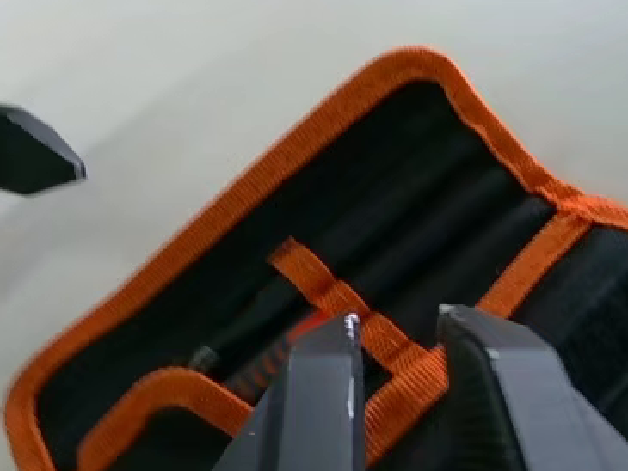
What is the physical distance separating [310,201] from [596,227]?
7.9cm

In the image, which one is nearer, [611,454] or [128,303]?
[611,454]

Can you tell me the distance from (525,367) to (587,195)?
11.8 centimetres

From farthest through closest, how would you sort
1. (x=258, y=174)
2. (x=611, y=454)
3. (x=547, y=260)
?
(x=258, y=174)
(x=547, y=260)
(x=611, y=454)

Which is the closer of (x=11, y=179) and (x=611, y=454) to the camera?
(x=611, y=454)

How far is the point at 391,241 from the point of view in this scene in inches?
7.28

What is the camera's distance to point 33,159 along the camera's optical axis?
0.713 feet

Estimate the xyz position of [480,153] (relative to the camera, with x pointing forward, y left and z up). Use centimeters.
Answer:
(19.2, -4.7, 2.3)

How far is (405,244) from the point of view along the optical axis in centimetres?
18.2

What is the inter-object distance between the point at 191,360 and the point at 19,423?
5.6 cm

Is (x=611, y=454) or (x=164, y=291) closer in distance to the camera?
(x=611, y=454)

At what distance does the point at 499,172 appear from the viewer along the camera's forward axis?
7.40 inches

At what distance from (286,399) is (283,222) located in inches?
4.97

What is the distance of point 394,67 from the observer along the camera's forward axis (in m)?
0.201

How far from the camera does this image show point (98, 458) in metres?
0.174

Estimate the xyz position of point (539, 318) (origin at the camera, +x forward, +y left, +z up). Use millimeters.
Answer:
(152, -52, -19)

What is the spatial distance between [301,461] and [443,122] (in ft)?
0.490

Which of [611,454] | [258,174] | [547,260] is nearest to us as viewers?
[611,454]

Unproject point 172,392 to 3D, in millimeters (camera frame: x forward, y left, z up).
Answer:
(173, 37, -41)

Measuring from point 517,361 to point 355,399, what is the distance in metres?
0.018

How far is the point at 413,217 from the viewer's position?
0.613ft

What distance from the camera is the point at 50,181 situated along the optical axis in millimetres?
216

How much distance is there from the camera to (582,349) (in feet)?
0.463
